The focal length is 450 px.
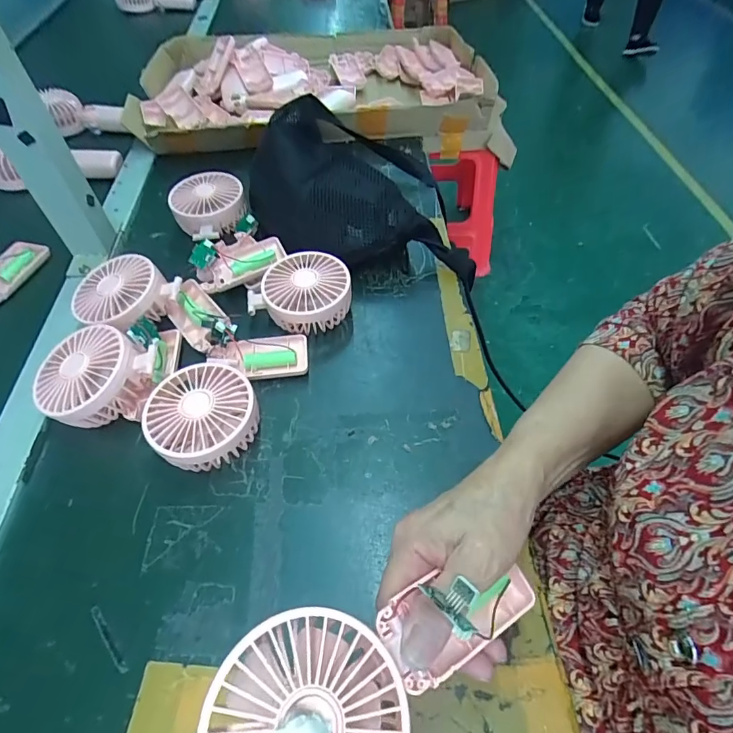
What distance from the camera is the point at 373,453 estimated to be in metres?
0.37

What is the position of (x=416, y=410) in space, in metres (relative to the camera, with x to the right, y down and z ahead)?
(0.045, 0.040, 0.397)

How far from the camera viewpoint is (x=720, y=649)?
0.19 meters

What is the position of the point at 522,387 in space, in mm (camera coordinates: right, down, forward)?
(457, 62, 1302)

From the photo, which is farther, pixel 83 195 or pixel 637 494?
pixel 83 195

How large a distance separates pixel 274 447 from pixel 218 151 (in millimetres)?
476

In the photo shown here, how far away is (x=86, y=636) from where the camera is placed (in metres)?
0.30

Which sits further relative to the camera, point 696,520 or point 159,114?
point 159,114

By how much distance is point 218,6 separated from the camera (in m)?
1.07

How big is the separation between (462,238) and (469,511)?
1.41 meters

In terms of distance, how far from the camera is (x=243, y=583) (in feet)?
1.04

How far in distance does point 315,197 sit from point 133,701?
0.44 meters

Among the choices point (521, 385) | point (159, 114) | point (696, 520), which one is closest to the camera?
point (696, 520)

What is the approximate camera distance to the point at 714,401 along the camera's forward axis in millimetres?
223

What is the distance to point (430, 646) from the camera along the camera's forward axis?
21.6 cm

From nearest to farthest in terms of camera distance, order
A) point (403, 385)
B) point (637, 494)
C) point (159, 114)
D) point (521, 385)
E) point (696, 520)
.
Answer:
point (696, 520)
point (637, 494)
point (403, 385)
point (159, 114)
point (521, 385)

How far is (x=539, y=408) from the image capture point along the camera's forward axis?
302 millimetres

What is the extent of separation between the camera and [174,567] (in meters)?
0.33

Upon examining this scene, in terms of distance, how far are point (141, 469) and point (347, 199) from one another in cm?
32.1

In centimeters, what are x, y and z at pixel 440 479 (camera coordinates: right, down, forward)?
(6.0, 9.1, 35.8)

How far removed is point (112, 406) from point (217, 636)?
0.659 feet

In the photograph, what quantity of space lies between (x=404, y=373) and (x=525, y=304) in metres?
1.23
